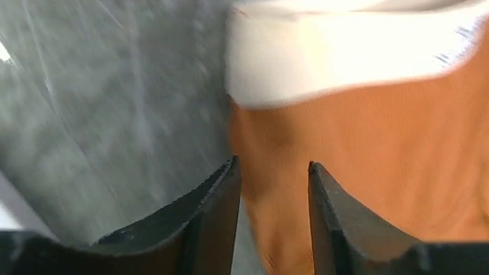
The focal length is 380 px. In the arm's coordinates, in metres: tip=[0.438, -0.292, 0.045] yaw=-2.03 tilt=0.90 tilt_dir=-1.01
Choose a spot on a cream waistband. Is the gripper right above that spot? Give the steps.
Cream waistband: pixel (408, 25)
Spot straight below the gripper: (255, 160)
Gap right in the picture ≈ 0.078 m
Gap up in the picture ≈ 0.061 m
Picture right, in the arm's axes = (cos(yaw), sin(yaw)) = (cos(-2.03), sin(-2.03)) = (-0.443, -0.896)
Picture up, in the arm's axes = (-sin(yaw), cos(yaw)) = (0.896, -0.443)
Move = gap right × picture right + gap up × picture up = 0.078 × (-0.443, -0.896) + 0.061 × (0.896, -0.443) = (0.020, -0.097) m
Goal = tip + move = (0.438, -0.292) + (0.020, -0.097) = (0.458, -0.389) m
Distance to move = √(0.020² + (-0.097)²) = 0.099 m
Lined up (within 0.02 m)? 0.099 ≥ 0.02, so no
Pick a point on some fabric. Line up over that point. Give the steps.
Fabric: pixel (411, 80)
Spot straight below the gripper: (255, 160)
Gap right in the picture ≈ 0.094 m
Gap up in the picture ≈ 0.033 m
Picture right, in the arm's axes = (cos(yaw), sin(yaw)) = (cos(-2.03), sin(-2.03)) = (-0.443, -0.896)
Picture up, in the arm's axes = (-sin(yaw), cos(yaw)) = (0.896, -0.443)
Move = gap right × picture right + gap up × picture up = 0.094 × (-0.443, -0.896) + 0.033 × (0.896, -0.443) = (-0.012, -0.099) m
Goal = tip + move = (0.438, -0.292) + (-0.012, -0.099) = (0.426, -0.391) m
Distance to move = √((-0.012)² + (-0.099)²) = 0.100 m
Lined up already (within 0.02 m)? 0.100 ≥ 0.02, so no
